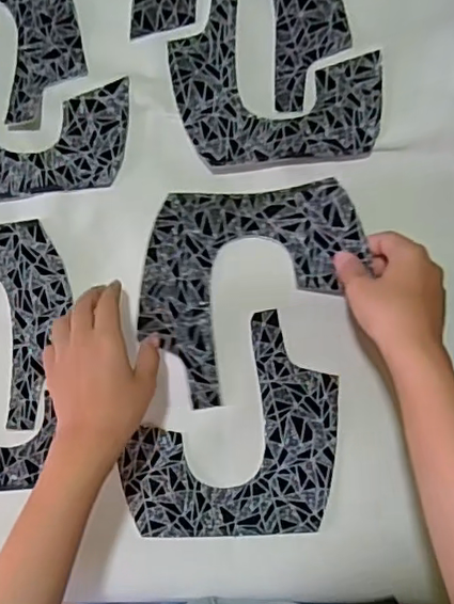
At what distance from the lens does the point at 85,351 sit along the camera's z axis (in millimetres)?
431

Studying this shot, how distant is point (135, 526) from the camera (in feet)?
1.562

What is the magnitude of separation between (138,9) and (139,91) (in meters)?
0.083

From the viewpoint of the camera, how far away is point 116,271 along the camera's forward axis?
1.727 feet

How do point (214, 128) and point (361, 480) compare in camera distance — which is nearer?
point (361, 480)

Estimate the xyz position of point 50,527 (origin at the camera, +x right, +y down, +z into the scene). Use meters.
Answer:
(-0.113, 0.145, 0.357)

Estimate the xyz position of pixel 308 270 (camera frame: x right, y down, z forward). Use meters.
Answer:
(0.064, -0.022, 0.527)

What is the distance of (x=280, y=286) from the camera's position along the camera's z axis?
529 mm

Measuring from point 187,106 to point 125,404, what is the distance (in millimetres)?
284

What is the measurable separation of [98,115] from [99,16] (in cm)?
9.8

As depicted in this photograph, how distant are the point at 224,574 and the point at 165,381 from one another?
170 millimetres

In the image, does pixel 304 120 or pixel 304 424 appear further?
pixel 304 120

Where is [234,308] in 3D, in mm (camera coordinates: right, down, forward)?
(4, 9, 525)

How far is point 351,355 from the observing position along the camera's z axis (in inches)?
20.62

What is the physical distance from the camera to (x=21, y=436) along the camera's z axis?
1.625ft

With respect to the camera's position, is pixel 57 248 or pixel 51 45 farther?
pixel 51 45

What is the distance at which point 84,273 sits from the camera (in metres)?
0.527

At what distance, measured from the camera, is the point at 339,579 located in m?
0.465

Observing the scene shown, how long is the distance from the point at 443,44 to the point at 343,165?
14.0cm

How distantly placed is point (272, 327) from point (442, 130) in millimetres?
216

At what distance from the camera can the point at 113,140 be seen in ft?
1.834
